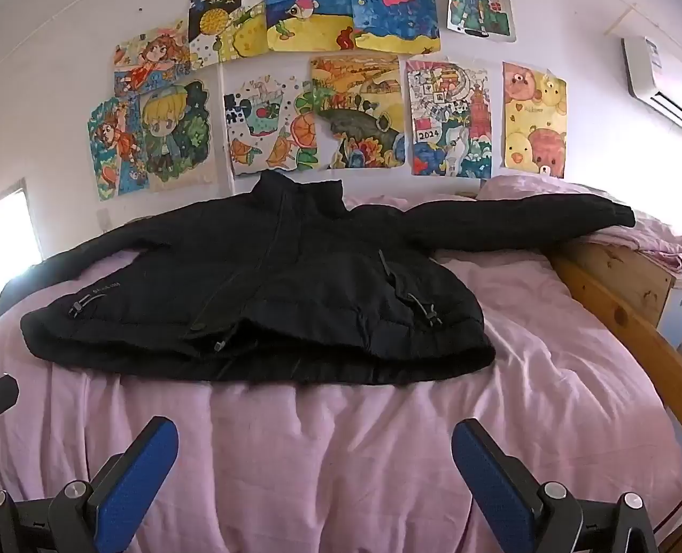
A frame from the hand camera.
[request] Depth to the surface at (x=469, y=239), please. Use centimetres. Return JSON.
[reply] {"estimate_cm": 64.6}
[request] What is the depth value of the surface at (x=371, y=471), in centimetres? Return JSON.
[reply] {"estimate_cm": 18.8}
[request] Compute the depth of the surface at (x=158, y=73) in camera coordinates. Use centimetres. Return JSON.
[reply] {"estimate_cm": 74.1}
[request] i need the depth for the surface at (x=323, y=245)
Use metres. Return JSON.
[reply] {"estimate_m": 0.661}
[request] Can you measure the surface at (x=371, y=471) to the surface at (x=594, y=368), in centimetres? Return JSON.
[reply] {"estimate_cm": 28.8}
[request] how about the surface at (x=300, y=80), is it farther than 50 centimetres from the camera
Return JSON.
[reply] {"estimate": true}
